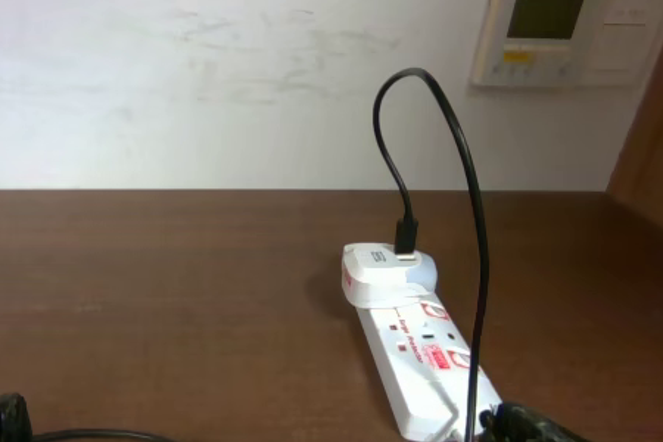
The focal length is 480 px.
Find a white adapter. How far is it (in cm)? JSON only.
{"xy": [420, 349], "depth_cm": 33.2}
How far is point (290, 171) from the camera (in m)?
0.626
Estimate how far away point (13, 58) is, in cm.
53.2
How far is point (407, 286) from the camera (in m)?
0.363
